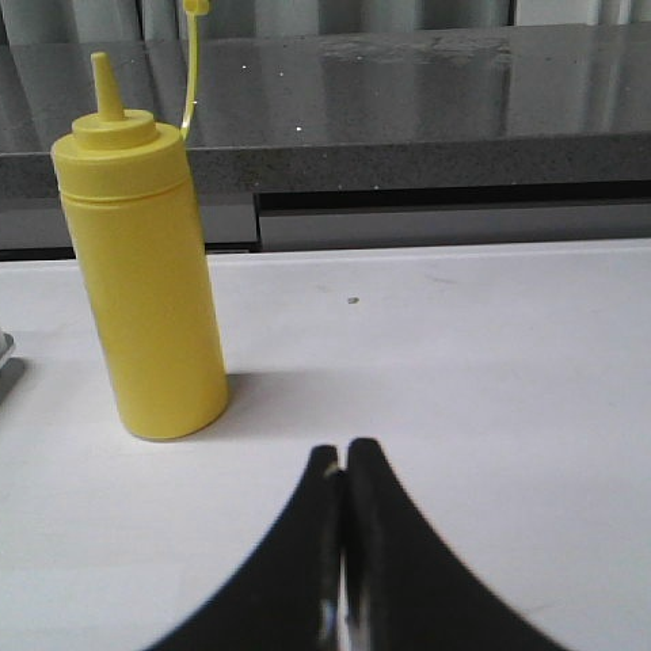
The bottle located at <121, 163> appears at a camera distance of 0.298 m.
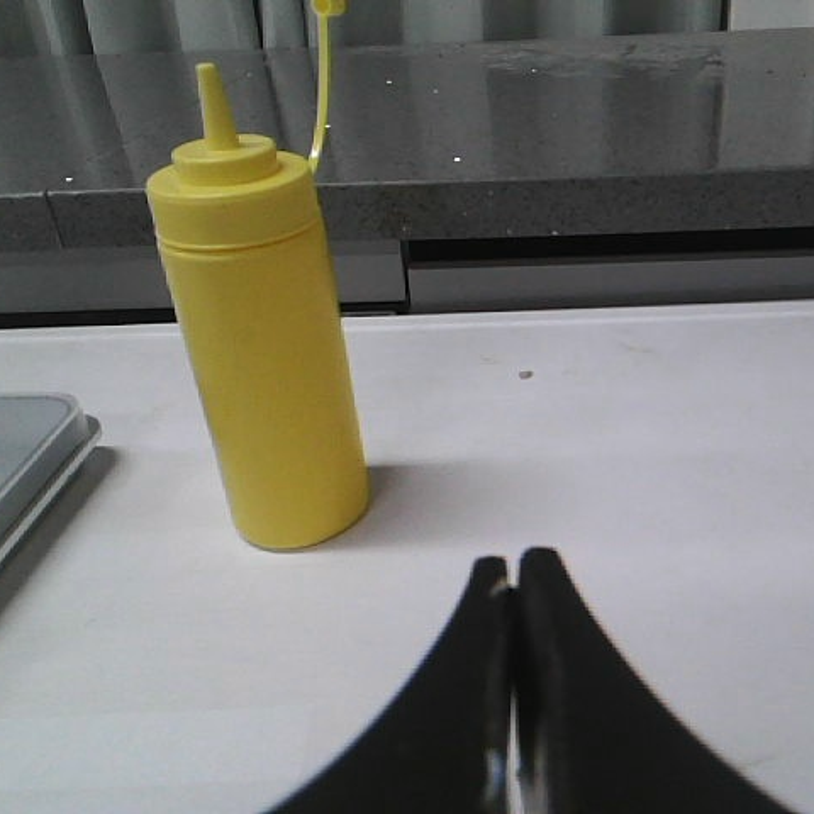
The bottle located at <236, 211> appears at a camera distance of 0.298 m.
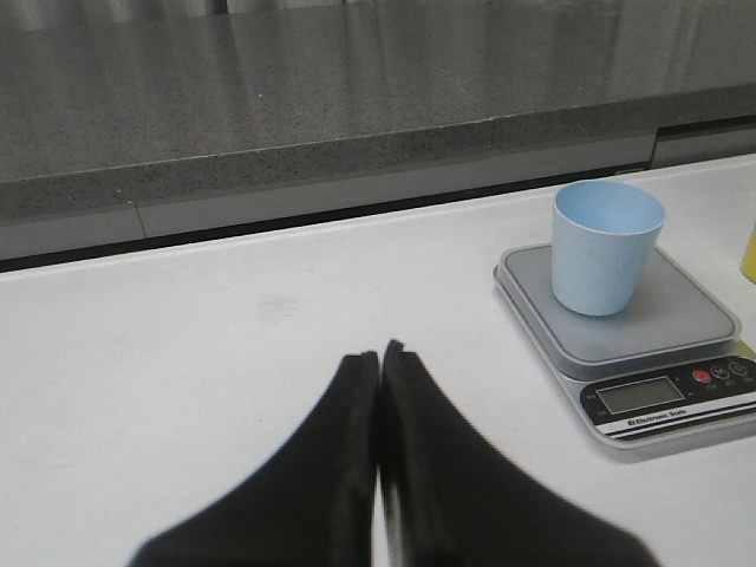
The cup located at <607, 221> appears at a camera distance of 0.452 m.
